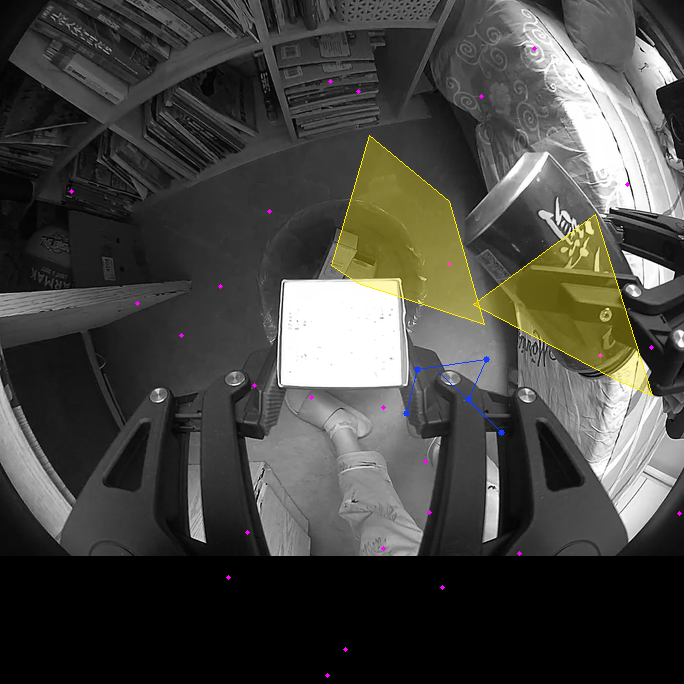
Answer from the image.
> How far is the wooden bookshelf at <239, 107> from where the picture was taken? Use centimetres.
Approximately 55.0 cm
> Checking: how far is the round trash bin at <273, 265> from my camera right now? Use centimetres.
Approximately 37.7 cm
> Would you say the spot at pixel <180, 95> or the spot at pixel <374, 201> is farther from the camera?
The spot at pixel <374, 201>
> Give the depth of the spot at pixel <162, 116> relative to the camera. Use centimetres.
Approximately 35.2 cm
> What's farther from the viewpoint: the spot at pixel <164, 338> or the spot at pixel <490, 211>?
The spot at pixel <164, 338>
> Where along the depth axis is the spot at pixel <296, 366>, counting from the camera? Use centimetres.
Approximately 8.2 cm
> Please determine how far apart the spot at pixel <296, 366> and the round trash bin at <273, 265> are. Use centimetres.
Approximately 30.9 cm
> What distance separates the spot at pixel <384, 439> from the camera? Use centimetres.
Approximately 63.1 cm
